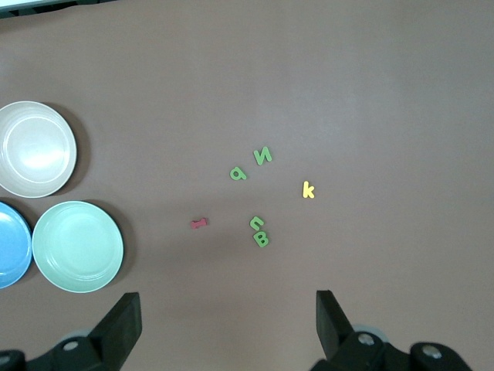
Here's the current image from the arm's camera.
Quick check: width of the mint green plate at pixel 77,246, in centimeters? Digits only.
19.2

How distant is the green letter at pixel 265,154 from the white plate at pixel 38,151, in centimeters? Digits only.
48.0

